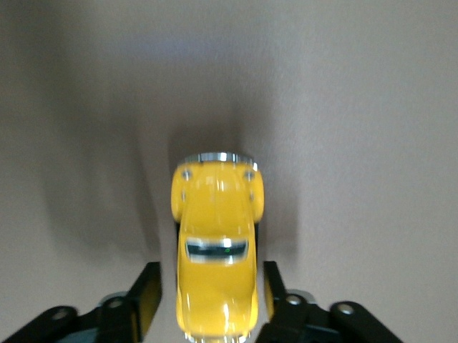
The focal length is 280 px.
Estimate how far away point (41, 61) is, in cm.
13.5
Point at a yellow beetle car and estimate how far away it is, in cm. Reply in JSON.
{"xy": [217, 186], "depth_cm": 12.9}
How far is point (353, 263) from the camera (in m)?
0.16
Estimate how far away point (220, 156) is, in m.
0.14
